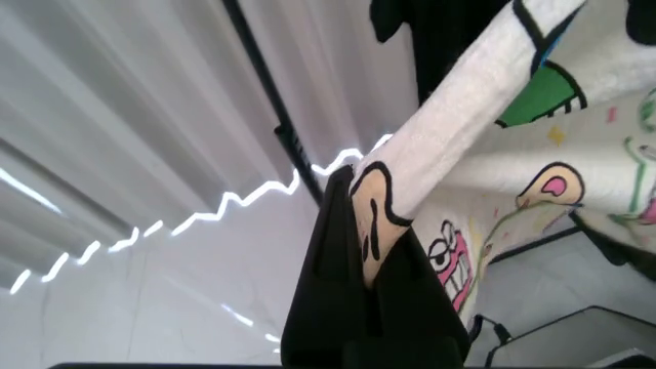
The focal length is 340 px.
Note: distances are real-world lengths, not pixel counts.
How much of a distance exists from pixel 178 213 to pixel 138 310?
0.434m

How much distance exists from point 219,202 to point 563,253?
4.403 feet

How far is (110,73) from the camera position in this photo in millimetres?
1040

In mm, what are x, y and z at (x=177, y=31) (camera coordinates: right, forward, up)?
(-445, 1002, 472)

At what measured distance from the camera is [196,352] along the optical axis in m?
1.198

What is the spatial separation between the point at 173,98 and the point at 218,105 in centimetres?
15.0

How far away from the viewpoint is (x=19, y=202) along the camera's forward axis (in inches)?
51.27

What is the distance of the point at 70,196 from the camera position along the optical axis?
1.337m

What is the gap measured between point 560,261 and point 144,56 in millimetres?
1439

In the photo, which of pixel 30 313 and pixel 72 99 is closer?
pixel 72 99

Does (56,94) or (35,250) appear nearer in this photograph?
(56,94)

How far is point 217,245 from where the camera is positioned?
1.433 m

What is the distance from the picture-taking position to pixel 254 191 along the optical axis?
60.78 inches

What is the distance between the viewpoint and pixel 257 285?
1.290 m

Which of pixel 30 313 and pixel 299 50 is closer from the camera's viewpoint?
pixel 299 50

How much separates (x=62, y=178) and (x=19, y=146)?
6.81 inches

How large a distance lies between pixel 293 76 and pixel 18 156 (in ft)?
3.310

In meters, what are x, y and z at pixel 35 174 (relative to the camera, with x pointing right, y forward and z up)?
(-1.076, 1.232, 0.048)

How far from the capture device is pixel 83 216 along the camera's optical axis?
1427mm

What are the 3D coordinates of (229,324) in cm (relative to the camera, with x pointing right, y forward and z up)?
(-35.4, 122.9, -50.4)

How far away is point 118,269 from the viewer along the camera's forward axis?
4.933ft
